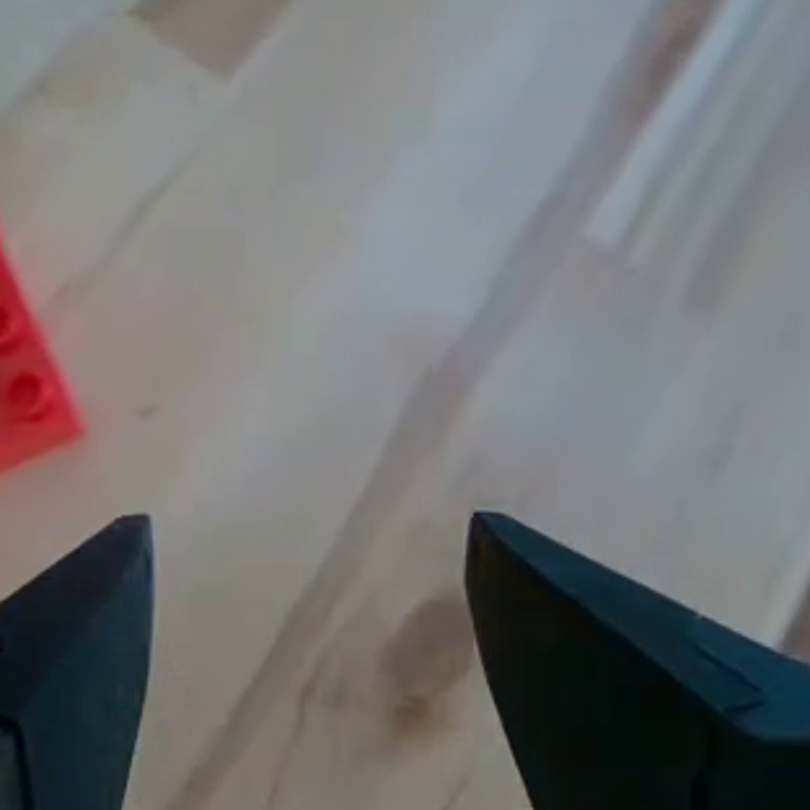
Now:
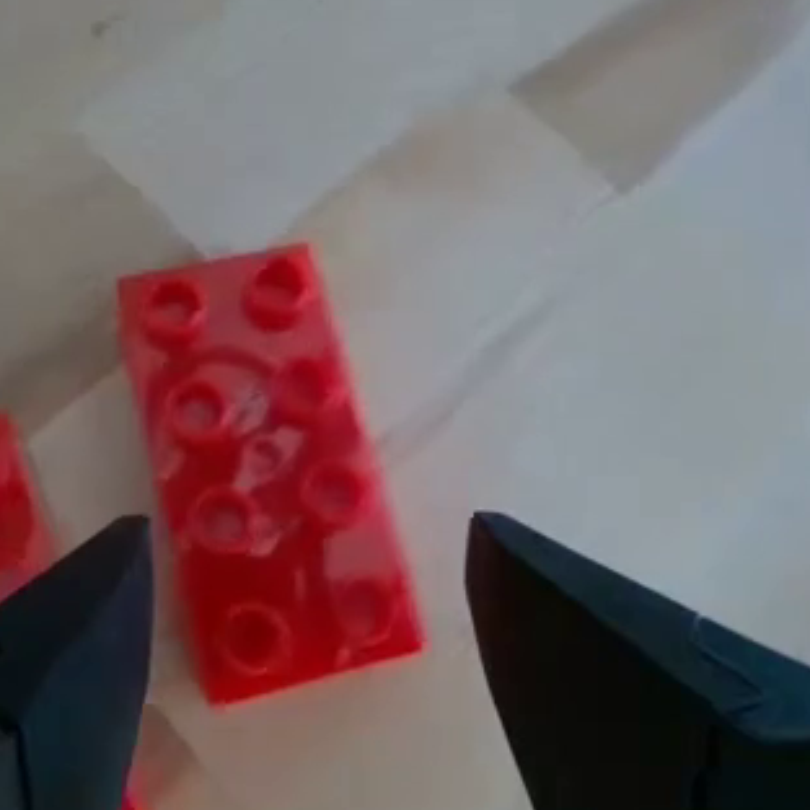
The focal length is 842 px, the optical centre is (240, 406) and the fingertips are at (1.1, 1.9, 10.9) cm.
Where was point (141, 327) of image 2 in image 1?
out of view
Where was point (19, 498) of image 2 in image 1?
out of view
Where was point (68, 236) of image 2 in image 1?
out of view
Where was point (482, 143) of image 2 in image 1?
[111, 60]
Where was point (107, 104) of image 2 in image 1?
out of view
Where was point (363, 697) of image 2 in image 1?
[56, 473]
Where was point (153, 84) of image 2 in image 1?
out of view
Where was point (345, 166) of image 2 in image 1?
[9, 92]
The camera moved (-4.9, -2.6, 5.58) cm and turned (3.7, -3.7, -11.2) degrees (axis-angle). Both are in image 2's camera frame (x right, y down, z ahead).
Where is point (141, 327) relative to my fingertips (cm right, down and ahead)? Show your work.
In image 1: out of view, so can't triangulate
Estimated depth: about 12.5 cm
Right of the camera = (x - centre x) * depth / focal length = (141 - 240) * 12.5 / 842 = -1.5 cm
Down from the camera = (y - centre y) * depth / focal length = (327 - 406) * 12.5 / 842 = -1.2 cm
Offset = (right, down, depth) - fingertips = (-1.5, -1.2, 12.5) - (1.1, 1.9, 10.9) = (-2.6, -3.1, 1.6) cm
Between the fingers? no
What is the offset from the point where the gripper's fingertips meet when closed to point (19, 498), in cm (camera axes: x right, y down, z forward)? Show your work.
In image 1: out of view, so can't triangulate
Estimated depth: about 11.5 cm
Right of the camera = (x - centre x) * depth / focal length = (19 - 240) * 11.5 / 842 = -3.0 cm
Down from the camera = (y - centre y) * depth / focal length = (498 - 406) * 11.5 / 842 = 1.3 cm
Offset = (right, down, depth) - fingertips = (-3.0, 1.3, 11.5) - (1.1, 1.9, 10.9) = (-4.1, -0.6, 0.6) cm
Between the fingers? maybe
